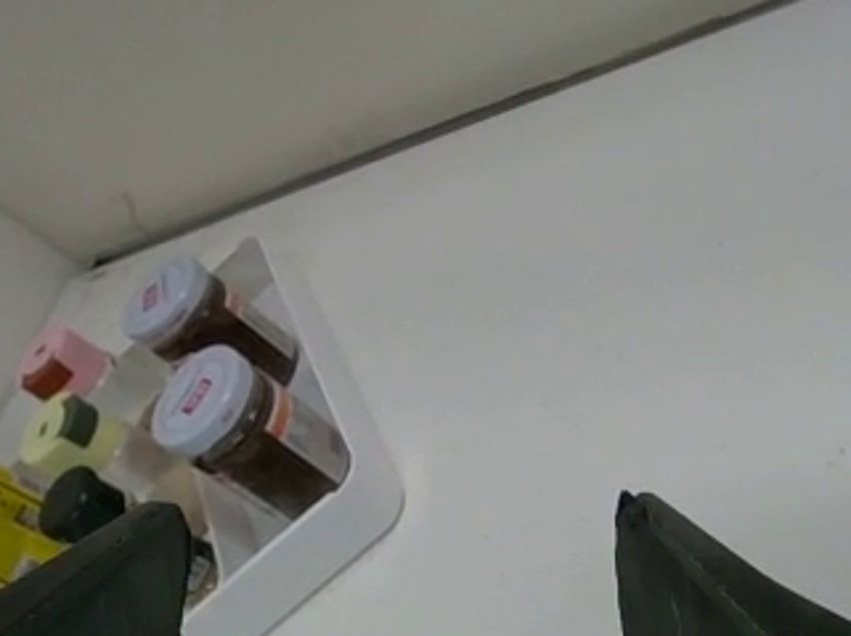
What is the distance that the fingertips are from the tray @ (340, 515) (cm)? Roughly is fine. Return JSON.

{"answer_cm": 37}

